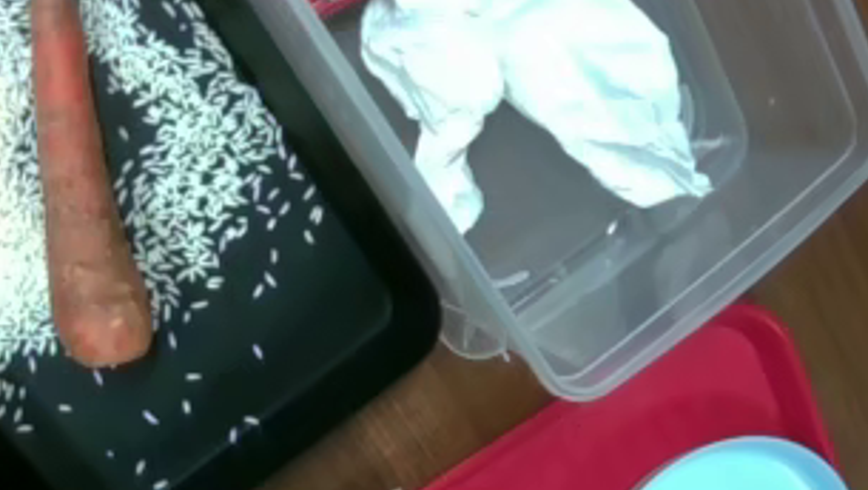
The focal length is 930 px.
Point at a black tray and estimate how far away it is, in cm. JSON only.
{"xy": [354, 317], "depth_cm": 41.5}
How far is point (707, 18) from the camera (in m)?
0.430
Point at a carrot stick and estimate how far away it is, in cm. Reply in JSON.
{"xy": [95, 280], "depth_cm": 34.2}
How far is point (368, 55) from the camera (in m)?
0.377
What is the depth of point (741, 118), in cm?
44.6
